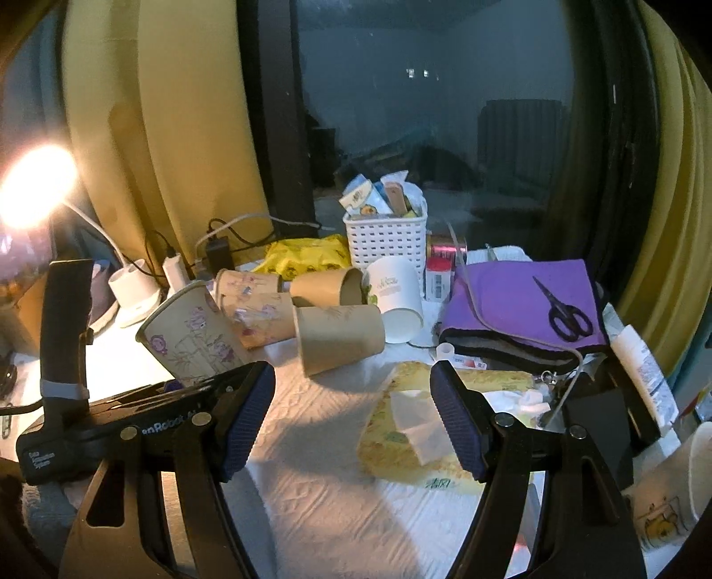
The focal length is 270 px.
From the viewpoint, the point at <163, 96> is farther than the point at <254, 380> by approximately 148 mm.
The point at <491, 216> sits 579 mm from the camera.
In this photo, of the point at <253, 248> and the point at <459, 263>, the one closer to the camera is the point at <459, 263>.
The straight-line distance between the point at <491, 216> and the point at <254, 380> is 644 mm.
